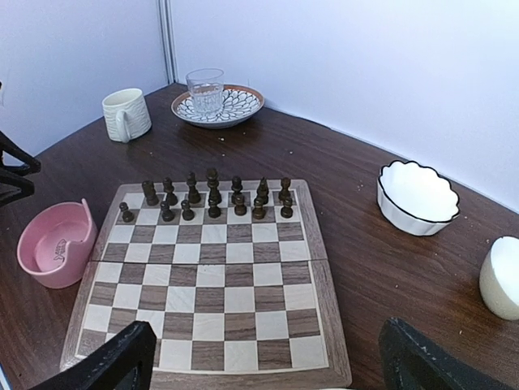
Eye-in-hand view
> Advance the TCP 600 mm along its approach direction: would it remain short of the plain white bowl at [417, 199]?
No
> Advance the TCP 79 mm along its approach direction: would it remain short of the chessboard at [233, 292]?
Yes
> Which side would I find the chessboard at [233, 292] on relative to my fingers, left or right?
That's left.
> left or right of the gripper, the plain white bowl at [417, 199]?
right
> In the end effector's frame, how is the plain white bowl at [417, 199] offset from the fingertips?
Move the gripper 249 mm right, 84 mm down and 303 mm forward.
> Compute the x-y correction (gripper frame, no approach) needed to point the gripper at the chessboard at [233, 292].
In the gripper frame, pointing the fingers straight at the chessboard at [233, 292] calls for a shift of 33 mm left and 115 mm down.
